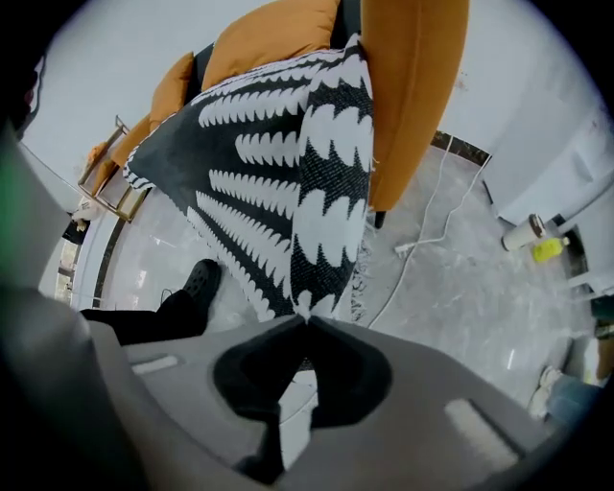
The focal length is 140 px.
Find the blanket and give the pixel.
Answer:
(287,173)

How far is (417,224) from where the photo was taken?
41.5cm

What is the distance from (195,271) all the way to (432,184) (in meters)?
0.934

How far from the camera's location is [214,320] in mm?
382

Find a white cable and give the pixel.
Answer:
[443, 238]

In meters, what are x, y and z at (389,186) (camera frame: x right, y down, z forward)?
(0.135, -0.097, 0.216)

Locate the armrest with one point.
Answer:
[412, 97]

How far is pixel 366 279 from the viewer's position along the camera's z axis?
0.383 metres

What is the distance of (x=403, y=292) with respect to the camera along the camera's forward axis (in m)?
0.351

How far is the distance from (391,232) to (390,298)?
20.2 cm

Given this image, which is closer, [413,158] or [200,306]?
[413,158]

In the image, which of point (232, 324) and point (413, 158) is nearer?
point (413, 158)

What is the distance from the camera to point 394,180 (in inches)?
7.92

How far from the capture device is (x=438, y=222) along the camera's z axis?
0.406m

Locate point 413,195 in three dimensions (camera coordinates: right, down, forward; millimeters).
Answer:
(395, -184, 457)

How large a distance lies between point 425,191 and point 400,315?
0.467 metres

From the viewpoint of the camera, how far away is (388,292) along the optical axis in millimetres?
359

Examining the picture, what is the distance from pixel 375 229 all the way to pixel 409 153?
0.301m

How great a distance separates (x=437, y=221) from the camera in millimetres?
408
